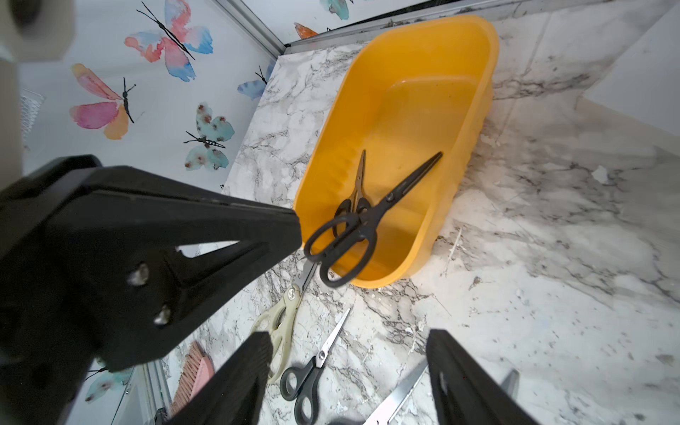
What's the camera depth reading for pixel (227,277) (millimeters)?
102mm

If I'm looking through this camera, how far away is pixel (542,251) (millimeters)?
188mm

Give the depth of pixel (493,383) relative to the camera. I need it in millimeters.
60mm

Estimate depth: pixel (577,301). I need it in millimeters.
170mm

